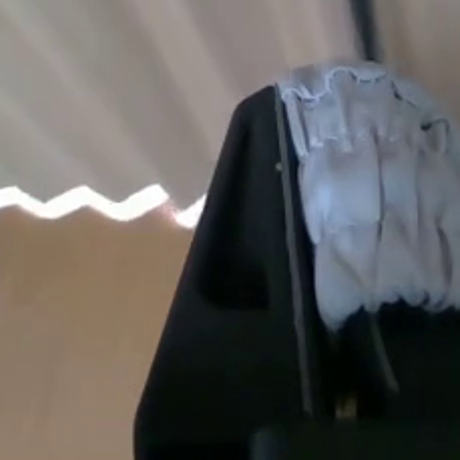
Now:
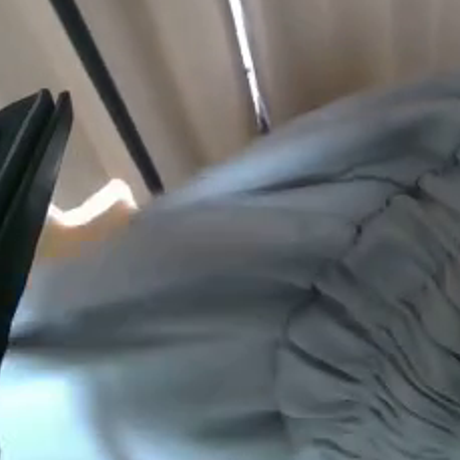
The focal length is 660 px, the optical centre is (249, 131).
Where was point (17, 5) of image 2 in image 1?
out of view
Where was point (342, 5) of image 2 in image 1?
out of view
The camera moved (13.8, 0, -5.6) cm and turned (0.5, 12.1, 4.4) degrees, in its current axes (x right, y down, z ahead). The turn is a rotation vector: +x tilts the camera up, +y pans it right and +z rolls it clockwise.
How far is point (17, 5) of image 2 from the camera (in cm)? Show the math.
Same point in image 1: out of view, so can't triangulate
Estimated depth ≈ 86.9 cm
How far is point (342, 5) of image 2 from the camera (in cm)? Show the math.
Same point in image 1: out of view, so can't triangulate
Estimated depth ≈ 90.9 cm
